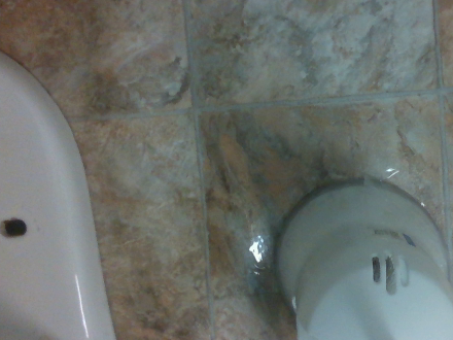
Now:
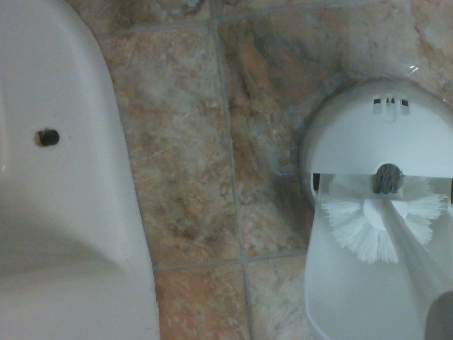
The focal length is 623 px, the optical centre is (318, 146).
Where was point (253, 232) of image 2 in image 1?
[226, 326]
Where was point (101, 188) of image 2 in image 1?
[70, 280]
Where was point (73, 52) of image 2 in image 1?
[44, 138]
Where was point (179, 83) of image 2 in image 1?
[156, 173]
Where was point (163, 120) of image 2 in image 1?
[137, 209]
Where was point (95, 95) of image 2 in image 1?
[66, 183]
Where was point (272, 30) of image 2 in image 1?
[254, 124]
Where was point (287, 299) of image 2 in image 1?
out of view
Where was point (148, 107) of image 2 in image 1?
[122, 196]
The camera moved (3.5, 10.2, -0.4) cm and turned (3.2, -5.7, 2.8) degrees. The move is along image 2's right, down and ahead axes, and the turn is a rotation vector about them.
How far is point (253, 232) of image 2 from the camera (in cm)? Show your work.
Match in image 1: (226, 326)
Lens distortion: small
With the camera's turn undone = (226, 326) rotated by (-3.2, 5.7, -2.8) degrees = (297, 365)
Disparity in y = 365 - 232 = 133 px
Pixels from centre = 365 - 146 = 219 px
Depth = (focal length * move down - pixels from centre * move ahead) / disparity = (623 * 10.2 - 219 * (-0.4)) / 133 = (6354.6 - (-87.6)) / 133 = 6442.2 / 133 = 48.4 cm
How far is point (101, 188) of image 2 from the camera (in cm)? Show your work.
Match in image 1: (70, 280)
Lens distortion: small
With the camera's turn undone = (70, 280) rotated by (-3.2, 5.7, -2.8) degrees = (144, 322)
Disparity in y = 322 - 188 = 134 px
Pixels from centre = 322 - 146 = 176 px
Depth = (focal length * move down - pixels from centre * move ahead) / disparity = (623 * 10.2 - 176 * (-0.4)) / 134 = (6354.6 - (-70.4)) / 134 = 6425 / 134 = 47.9 cm
